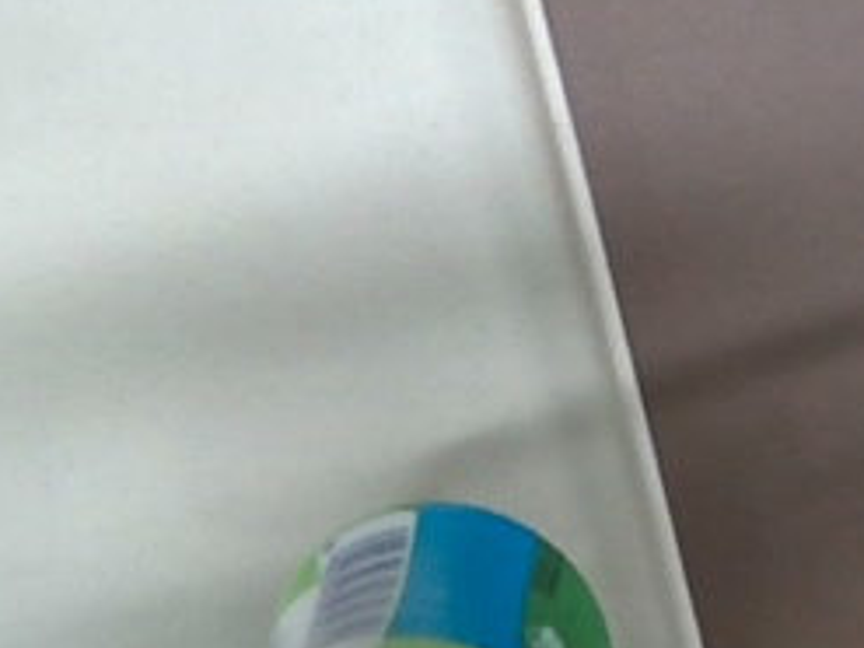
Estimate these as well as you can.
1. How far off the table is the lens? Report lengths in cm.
approximately 27.0 centimetres
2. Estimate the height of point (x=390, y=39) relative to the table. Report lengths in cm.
approximately 0.0 centimetres
